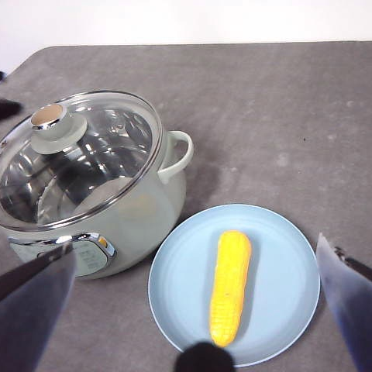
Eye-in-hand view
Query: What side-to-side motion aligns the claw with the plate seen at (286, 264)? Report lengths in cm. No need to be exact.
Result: Should be 11 cm right.
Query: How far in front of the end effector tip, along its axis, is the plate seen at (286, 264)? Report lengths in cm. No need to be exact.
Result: Roughly 24 cm ahead of the tips.
